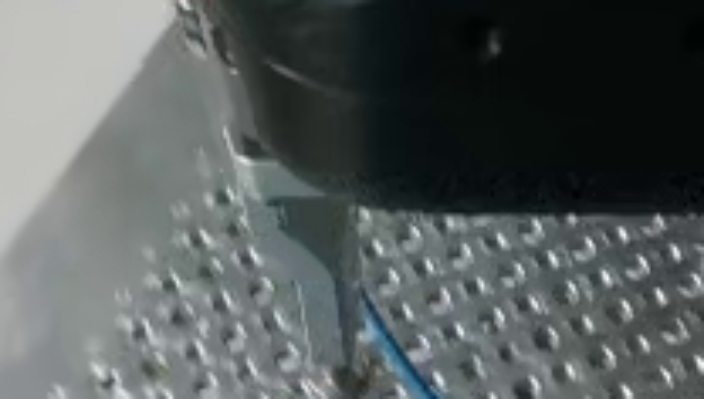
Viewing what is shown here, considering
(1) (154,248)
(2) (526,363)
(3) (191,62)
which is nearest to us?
(2) (526,363)

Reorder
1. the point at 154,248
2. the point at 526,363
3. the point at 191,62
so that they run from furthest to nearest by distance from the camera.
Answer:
the point at 191,62, the point at 154,248, the point at 526,363

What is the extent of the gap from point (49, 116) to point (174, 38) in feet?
0.19

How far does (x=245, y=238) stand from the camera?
38.2 cm

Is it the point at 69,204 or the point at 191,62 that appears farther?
the point at 191,62

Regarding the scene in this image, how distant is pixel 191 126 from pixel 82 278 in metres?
0.07

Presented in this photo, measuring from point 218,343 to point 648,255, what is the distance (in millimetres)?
155

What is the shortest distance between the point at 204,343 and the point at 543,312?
4.64 inches

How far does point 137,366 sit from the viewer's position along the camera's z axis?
0.36 m

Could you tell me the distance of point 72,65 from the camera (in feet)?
1.45

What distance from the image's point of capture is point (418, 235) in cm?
37.4

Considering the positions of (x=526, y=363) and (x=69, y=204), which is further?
(x=69, y=204)

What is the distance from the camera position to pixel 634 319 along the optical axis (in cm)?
34.8

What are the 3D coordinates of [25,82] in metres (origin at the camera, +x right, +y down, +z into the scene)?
(-0.131, -0.046, 0.440)

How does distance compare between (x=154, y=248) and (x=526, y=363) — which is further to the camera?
(x=154, y=248)

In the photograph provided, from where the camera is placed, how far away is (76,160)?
1.345 ft

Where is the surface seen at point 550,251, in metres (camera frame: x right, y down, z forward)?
(0.071, 0.019, 0.365)

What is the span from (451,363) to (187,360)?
91 mm

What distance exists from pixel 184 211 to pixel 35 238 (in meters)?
0.05

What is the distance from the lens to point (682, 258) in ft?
1.18

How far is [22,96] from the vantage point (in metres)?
0.43

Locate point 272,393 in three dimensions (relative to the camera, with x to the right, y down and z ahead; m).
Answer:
(-0.027, 0.066, 0.347)

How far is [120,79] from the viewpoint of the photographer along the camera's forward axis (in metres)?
0.43
